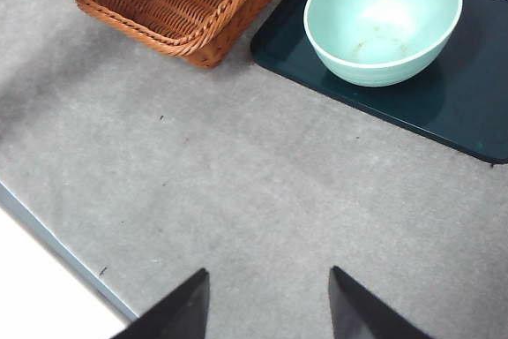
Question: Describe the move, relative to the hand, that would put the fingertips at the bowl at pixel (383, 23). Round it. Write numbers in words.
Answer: eleven centimetres to the right, eight centimetres up, thirty centimetres forward

